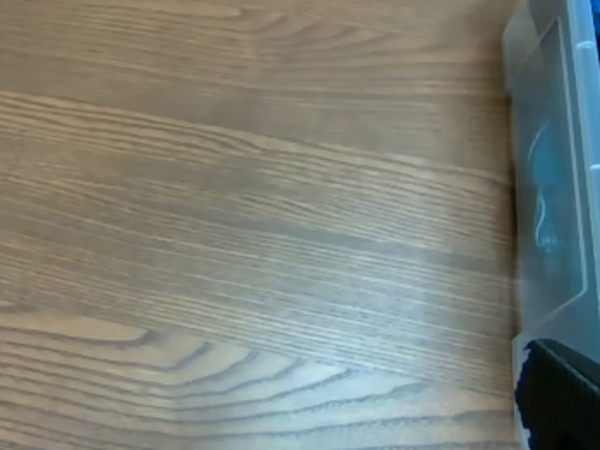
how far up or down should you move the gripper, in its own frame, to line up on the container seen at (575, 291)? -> 12.0cm down
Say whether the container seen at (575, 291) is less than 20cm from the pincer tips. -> no
